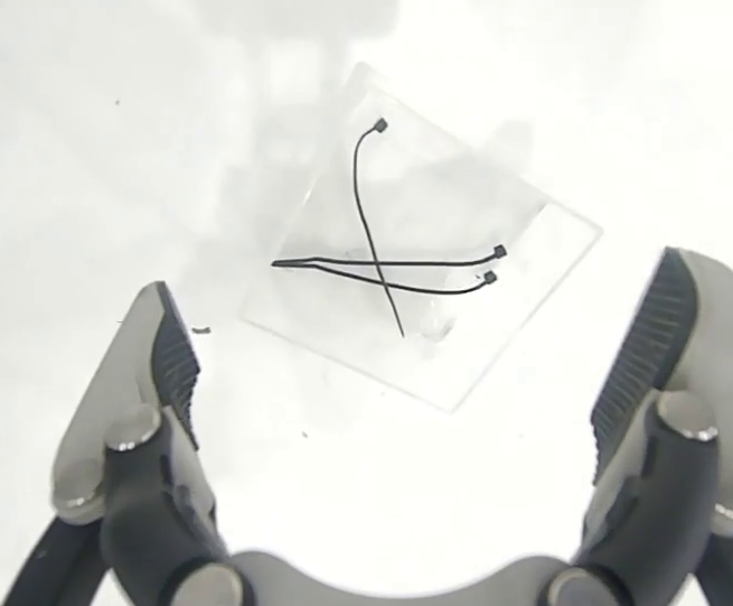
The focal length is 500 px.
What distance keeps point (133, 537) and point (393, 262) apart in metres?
0.152

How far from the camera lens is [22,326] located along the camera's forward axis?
23.5 centimetres

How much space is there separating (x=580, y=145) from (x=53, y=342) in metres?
0.243

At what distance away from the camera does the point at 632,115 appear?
0.176 meters

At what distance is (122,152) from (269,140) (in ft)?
0.185

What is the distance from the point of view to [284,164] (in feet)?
0.629

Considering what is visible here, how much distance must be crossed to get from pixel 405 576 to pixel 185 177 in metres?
0.267

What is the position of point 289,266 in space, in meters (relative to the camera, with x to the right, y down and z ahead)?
(-0.031, -0.017, 0.212)

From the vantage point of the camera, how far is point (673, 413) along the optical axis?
0.075 metres

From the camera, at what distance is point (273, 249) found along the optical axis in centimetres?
21.1

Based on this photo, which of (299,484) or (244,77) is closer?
(244,77)

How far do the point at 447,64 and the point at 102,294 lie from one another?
0.567 ft

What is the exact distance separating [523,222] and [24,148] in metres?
0.195

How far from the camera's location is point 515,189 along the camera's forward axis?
0.193 meters

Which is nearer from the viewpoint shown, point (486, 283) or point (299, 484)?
point (486, 283)

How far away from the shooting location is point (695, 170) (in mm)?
186

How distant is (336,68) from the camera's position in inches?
6.82

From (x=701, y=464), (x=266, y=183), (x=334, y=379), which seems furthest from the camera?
(x=334, y=379)

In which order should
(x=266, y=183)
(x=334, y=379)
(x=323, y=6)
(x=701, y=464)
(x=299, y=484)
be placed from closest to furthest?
(x=701, y=464) → (x=323, y=6) → (x=266, y=183) → (x=334, y=379) → (x=299, y=484)

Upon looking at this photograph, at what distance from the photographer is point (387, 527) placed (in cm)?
30.0

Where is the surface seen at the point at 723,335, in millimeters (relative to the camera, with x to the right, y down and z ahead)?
(60, 5, 80)

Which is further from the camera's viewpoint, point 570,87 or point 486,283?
point 486,283

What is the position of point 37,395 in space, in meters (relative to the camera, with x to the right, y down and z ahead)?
(-0.155, 0.042, 0.255)
